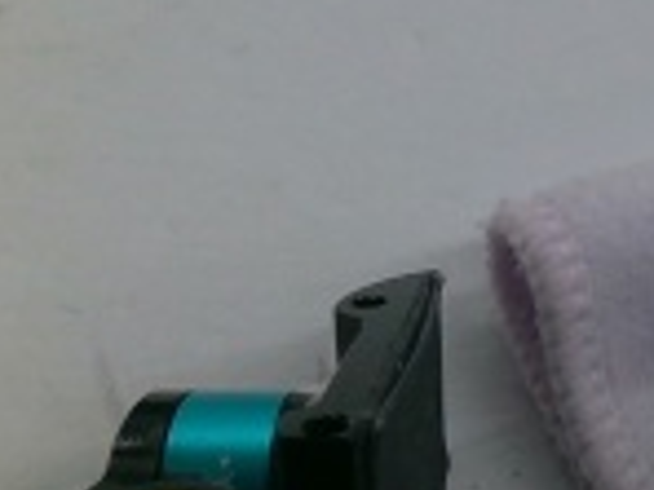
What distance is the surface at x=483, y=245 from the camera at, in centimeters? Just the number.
12.4
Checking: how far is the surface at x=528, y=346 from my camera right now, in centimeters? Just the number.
10.0
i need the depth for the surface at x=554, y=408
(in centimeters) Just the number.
10.0
